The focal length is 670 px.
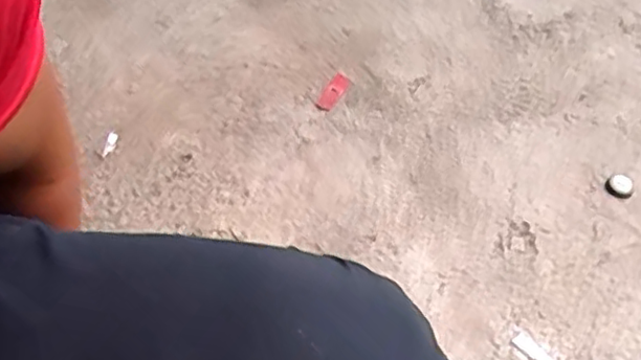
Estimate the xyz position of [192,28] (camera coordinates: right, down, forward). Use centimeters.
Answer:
(-24.1, -28.4, 126.2)

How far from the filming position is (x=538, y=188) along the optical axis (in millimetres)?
1121

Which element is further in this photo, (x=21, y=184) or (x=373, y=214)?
(x=373, y=214)

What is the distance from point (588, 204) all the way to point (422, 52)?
43.8 cm

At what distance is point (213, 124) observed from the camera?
1.159 metres

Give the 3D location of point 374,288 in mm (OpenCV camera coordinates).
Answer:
(32, 65, 402)

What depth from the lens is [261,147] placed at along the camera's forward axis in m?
1.136

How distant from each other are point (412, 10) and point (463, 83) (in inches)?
9.33

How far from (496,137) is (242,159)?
45.0 cm

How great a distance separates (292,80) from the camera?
1236mm

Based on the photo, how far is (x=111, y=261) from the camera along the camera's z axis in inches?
16.70

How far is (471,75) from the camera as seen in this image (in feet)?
4.079

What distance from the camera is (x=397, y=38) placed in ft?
4.332

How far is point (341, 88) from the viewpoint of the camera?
4.044ft

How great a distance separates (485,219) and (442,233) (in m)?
0.080

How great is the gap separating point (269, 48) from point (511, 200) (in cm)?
53.7

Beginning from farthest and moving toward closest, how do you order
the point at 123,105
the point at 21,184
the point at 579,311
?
the point at 123,105
the point at 579,311
the point at 21,184

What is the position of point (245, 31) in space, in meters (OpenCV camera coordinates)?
(-0.148, -0.293, 1.328)

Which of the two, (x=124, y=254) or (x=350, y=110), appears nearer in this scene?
(x=124, y=254)

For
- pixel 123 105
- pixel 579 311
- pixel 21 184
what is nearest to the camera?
pixel 21 184

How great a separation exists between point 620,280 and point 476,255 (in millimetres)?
222

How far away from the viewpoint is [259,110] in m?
1.182

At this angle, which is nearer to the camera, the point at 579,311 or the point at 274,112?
the point at 579,311
